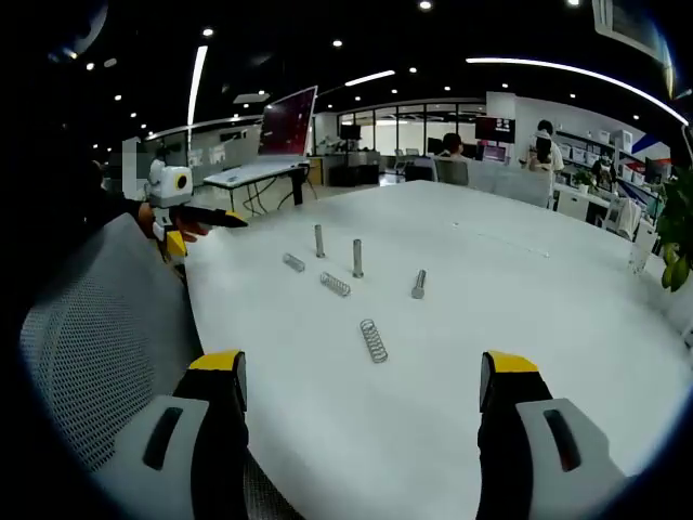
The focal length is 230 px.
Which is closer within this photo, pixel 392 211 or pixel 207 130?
pixel 392 211

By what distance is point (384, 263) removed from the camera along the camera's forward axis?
0.375 metres

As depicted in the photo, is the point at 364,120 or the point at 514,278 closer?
the point at 514,278

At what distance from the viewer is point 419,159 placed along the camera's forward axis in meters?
4.717

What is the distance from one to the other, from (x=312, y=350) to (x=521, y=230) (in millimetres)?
593

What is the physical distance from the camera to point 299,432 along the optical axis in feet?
0.442

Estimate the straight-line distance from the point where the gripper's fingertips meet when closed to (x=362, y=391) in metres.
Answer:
0.072

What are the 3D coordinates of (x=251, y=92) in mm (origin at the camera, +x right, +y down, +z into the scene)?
(-2331, -3625, 3781)

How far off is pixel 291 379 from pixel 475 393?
0.167 meters

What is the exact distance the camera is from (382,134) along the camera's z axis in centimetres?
509.3

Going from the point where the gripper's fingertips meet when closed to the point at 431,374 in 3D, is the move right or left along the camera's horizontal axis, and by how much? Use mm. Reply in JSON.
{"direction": "right", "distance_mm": 65}

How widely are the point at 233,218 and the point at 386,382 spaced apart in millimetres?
350

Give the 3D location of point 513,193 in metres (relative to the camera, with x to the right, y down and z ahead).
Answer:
(0.797, -0.313, 0.935)

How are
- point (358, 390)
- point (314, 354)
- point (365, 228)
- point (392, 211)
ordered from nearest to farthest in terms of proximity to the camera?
point (358, 390), point (314, 354), point (365, 228), point (392, 211)

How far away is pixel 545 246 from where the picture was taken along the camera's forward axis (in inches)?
16.11

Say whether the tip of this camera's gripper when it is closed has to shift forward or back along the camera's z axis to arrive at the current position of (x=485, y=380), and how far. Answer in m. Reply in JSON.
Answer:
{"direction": "back", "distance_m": 0.048}

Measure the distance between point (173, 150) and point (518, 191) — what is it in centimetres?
645.2

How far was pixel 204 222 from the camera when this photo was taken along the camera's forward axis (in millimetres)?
337

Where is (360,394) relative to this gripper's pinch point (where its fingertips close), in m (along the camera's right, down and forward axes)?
(-0.001, 0.057, 0.044)

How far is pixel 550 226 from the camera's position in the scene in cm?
53.1

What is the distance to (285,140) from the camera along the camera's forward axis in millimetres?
652

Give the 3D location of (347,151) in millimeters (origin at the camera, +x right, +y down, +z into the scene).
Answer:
(-209, -2362, 4847)

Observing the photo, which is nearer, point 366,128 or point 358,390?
point 358,390

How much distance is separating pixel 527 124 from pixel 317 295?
499.6 cm

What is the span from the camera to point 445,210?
2.155 ft

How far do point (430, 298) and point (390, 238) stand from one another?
0.667ft

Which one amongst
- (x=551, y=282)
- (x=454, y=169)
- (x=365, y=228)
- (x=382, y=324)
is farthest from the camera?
(x=454, y=169)
